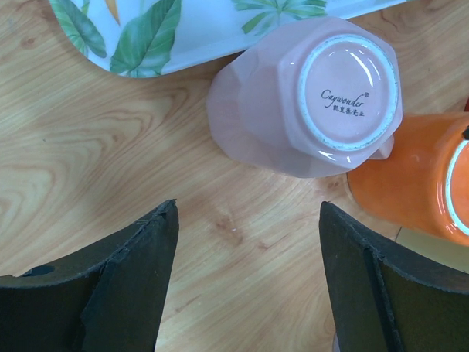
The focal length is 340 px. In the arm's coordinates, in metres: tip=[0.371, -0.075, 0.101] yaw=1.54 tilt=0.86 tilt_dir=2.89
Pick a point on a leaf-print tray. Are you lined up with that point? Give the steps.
Leaf-print tray: at (150, 27)
Going straight down, the gripper lands at: (216, 187)
Gap right in the picture ≈ -0.045 m
Gap up in the picture ≈ 0.104 m
Picture right, in the arm's axes = (cos(yaw), sin(yaw)) = (cos(1.54), sin(1.54)) = (0.031, 1.000)
Picture up, in the arm's axes = (-sin(yaw), cos(yaw)) = (-1.000, 0.031)
Move = gap right · picture right + gap up · picture up = -0.045 · (0.031, 1.000) + 0.104 · (-1.000, 0.031) = (-0.105, -0.042) m
New position = tip + move = (0.371, -0.075) + (-0.105, -0.042) = (0.266, -0.117) m
Length of the move = √((-0.105)² + (-0.042)²) = 0.113 m
Lined up (within 0.02 m)? 0.113 ≥ 0.02, so no
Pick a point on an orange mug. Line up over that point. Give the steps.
Orange mug: at (448, 189)
Going straight down, the gripper lands at: (216, 187)
Gap right in the picture ≈ 0.121 m
Gap up in the picture ≈ 0.005 m
Picture right, in the arm's axes = (cos(yaw), sin(yaw)) = (cos(1.54), sin(1.54)) = (0.031, 1.000)
Picture up, in the arm's axes = (-sin(yaw), cos(yaw)) = (-1.000, 0.031)
Move = gap right · picture right + gap up · picture up = 0.121 · (0.031, 1.000) + 0.005 · (-1.000, 0.031) = (-0.001, 0.121) m
New position = tip + move = (0.371, -0.075) + (-0.001, 0.121) = (0.370, 0.046) m
Length of the move = √((-0.001)² + 0.121²) = 0.121 m
Lined up before the move (within 0.02 m)? 0.121 ≥ 0.02, so no
